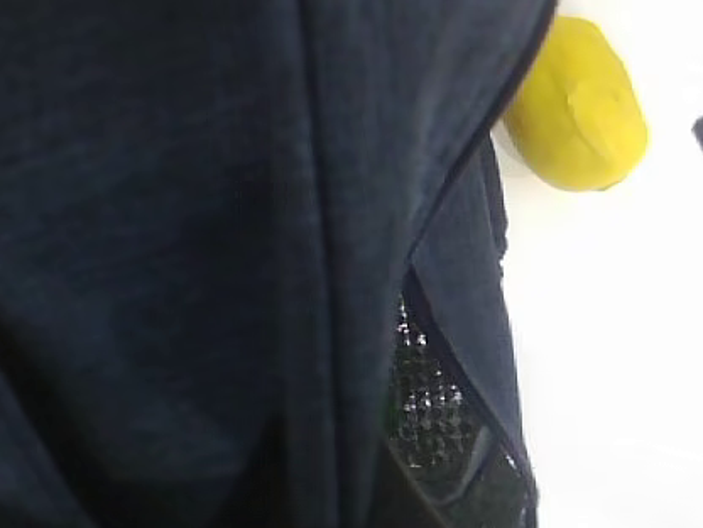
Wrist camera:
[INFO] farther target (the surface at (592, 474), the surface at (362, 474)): The surface at (592, 474)
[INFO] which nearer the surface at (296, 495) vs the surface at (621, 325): The surface at (296, 495)
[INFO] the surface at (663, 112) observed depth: 37.3cm
